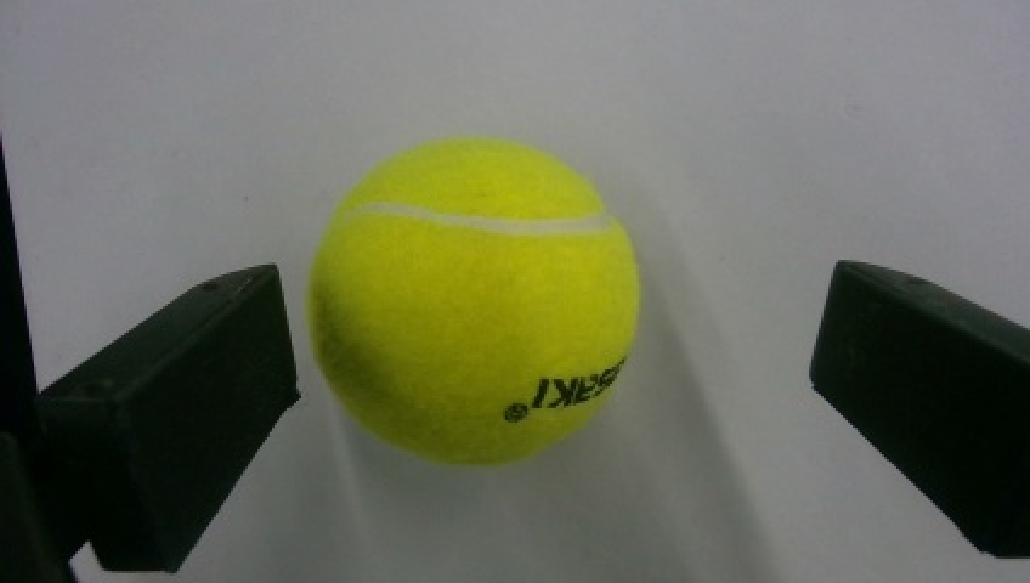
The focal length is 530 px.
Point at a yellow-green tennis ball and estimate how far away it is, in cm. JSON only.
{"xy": [474, 292], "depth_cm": 8.2}
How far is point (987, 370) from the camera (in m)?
0.061
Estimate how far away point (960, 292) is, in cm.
14.3
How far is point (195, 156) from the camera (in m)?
0.164
